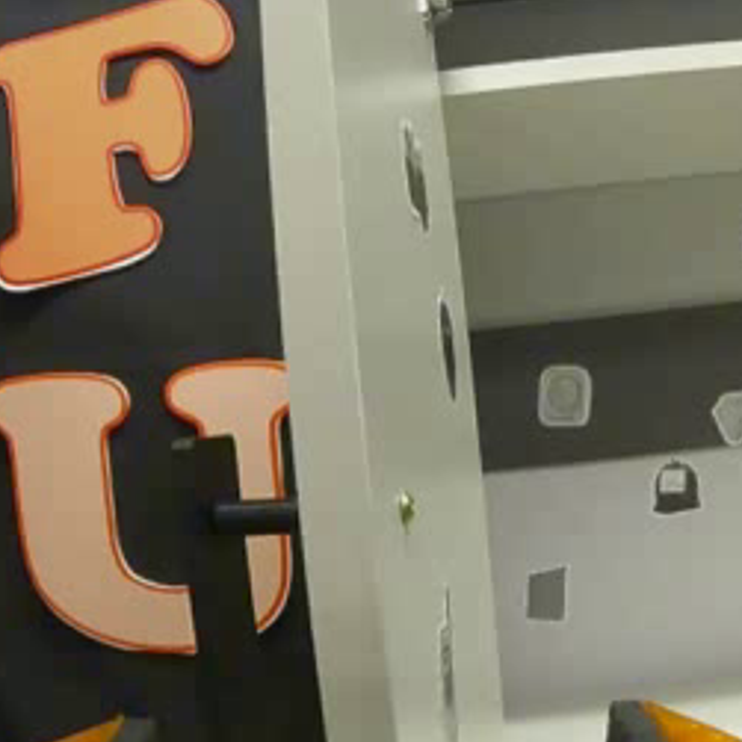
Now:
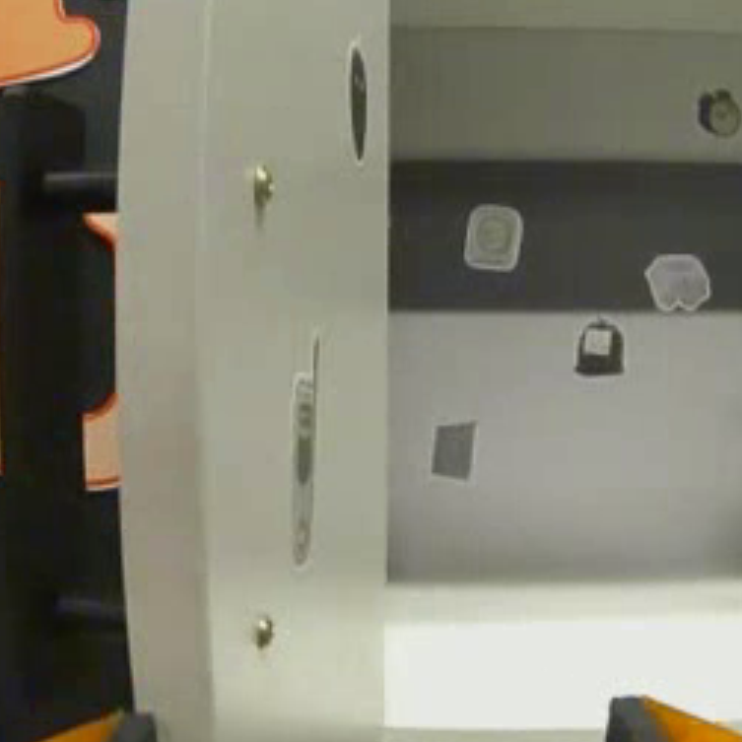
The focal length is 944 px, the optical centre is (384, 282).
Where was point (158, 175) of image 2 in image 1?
[337, 532]
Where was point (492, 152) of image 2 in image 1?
[557, 313]
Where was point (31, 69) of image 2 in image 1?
[97, 261]
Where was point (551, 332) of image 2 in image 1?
[628, 477]
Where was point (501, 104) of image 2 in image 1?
[561, 266]
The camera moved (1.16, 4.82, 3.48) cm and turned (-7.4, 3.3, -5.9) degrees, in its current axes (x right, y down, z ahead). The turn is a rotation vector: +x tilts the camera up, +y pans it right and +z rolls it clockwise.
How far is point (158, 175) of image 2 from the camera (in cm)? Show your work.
Same point in image 1: (337, 532)
Lens distortion: too large to triangulate
Estimated depth ≈ 14.3 cm
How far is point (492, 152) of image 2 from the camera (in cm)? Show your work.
Same point in image 1: (557, 313)
Lens distortion: too large to triangulate
Estimated depth ≈ 61.9 cm
